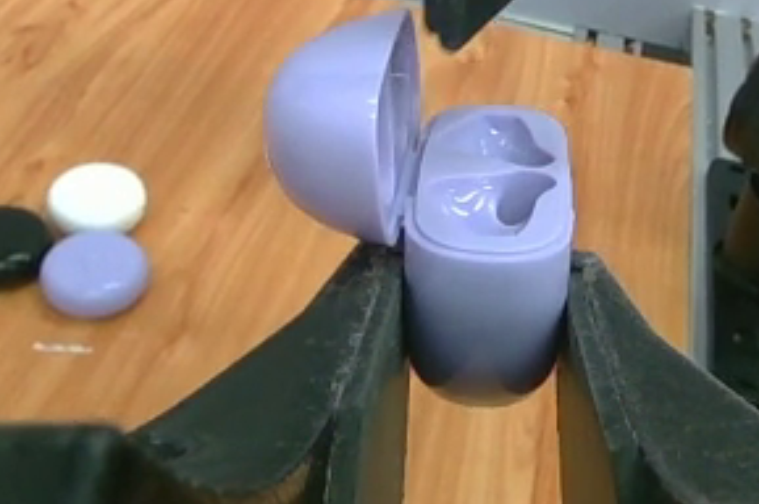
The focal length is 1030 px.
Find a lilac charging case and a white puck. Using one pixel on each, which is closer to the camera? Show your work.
Lilac charging case: at (468, 190), depth ≈ 12.7 cm
White puck: at (101, 192), depth ≈ 52.8 cm
Comparison: 12.7 < 52.8
Answer: lilac charging case
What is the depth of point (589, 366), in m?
0.097
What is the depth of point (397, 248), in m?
0.131
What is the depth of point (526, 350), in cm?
12.0
